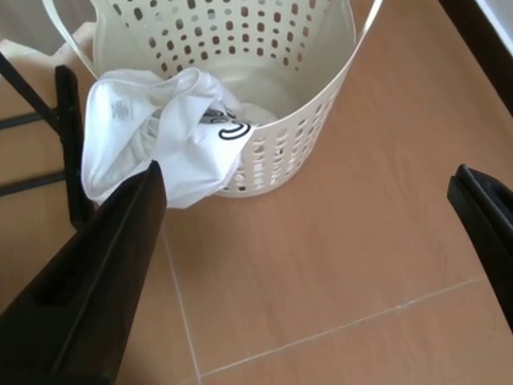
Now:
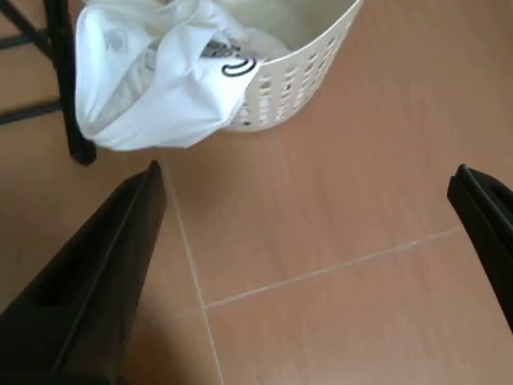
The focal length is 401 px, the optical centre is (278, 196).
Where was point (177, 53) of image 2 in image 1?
[178, 119]
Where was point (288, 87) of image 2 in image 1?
[281, 151]
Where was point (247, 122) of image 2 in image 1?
[242, 187]
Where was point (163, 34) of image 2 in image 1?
[165, 104]
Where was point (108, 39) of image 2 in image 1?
[115, 109]
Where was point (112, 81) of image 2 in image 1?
[117, 146]
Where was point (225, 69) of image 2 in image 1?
[221, 133]
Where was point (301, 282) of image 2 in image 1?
[299, 346]
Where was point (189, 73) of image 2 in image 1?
[189, 138]
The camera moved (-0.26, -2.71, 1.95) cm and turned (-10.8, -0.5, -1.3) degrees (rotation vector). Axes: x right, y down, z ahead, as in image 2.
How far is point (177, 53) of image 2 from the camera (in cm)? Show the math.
In image 1: (178, 119)
Lens distortion: small
Corrected for the turn = (178, 119) rotated by (10.8, 0.5, 1.3) degrees = (179, 35)
Shift in y = 35 - 53 = -18 px
Pixels from centre = 35 - 196 = -161 px
Depth = (focal length * move down - pixels from centre * move ahead) / shift = (401 * (-2.71) - (-161) * 1.95) / (-18) = (-1086.71 - (-313.95)) / (-18) = -772.76 / (-18) = 42.9 cm
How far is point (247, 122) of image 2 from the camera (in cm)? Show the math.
In image 1: (242, 187)
Lens distortion: small
Corrected for the turn = (242, 187) rotated by (10.8, 0.5, 1.3) degrees = (246, 109)
Shift in y = 109 - 122 = -13 px
Pixels from centre = 109 - 196 = -87 px
Depth = (focal length * move down - pixels from centre * move ahead) / shift = (401 * (-2.71) - (-87) * 1.95) / (-13) = (-1086.71 - (-169.65)) / (-13) = -917.06 / (-13) = 70.5 cm
